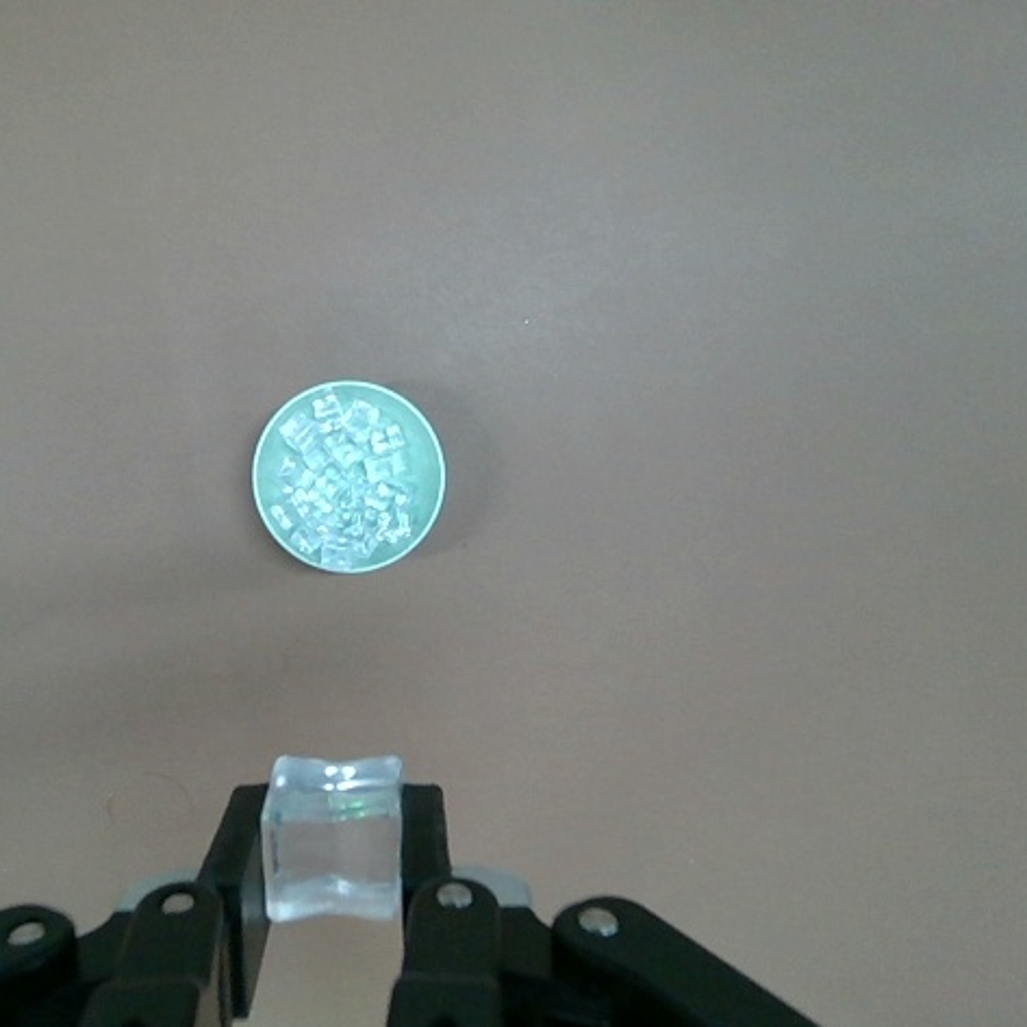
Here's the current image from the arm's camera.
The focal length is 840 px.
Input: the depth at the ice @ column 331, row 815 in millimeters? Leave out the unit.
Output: 143
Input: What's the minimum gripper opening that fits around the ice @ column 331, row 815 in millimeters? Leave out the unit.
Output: 23
